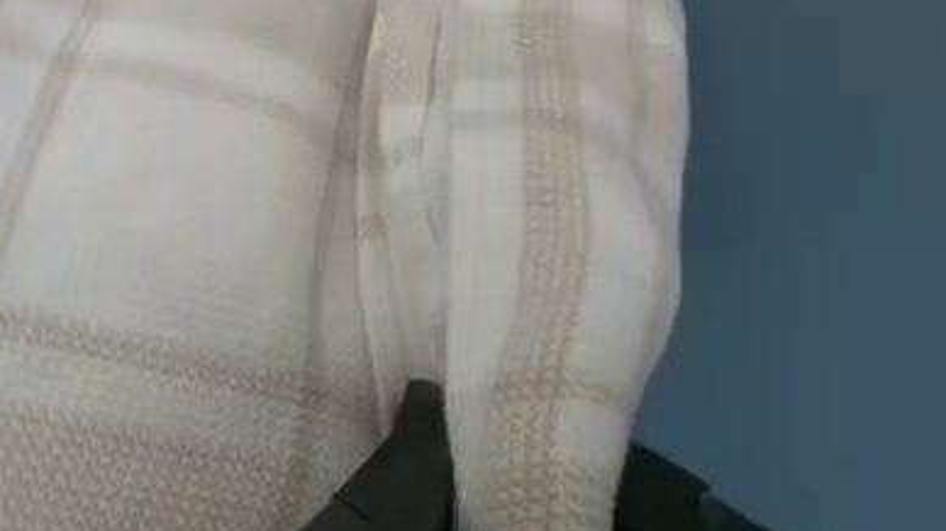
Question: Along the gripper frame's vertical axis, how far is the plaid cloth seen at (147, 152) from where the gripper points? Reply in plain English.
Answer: The TCP, moving up or down in the tool frame to center on the plaid cloth, needs to go 38 mm up.

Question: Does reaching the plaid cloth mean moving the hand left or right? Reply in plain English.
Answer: The side of the gripper that the plaid cloth is on is the left.

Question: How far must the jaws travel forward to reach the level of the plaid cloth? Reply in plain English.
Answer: In the pointing direction, the distance still to close between the jaws and the plaid cloth is 17 mm.

